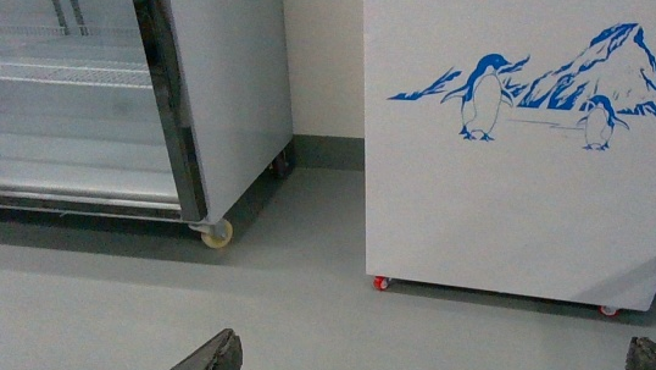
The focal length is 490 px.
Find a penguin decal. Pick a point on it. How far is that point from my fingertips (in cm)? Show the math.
Where the fingertips would meet: pixel (432, 351), depth ~ 10.2 cm
Penguin decal: pixel (600, 122), depth ~ 68.1 cm
Forward = object depth - fingertip depth = 68.1 - 10.2 = 57.9 cm
Right of the fingertips ~ 28.7 cm
Down from the fingertips ~ -19.8 cm
Straight-line distance = sqrt(forward**2 + right**2 + down**2) = sqrt(57.9**2 + 28.7**2 + (-19.8)**2) = 67.6 cm
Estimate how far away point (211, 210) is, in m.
0.910
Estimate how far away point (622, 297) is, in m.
0.818
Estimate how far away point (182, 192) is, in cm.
87.8
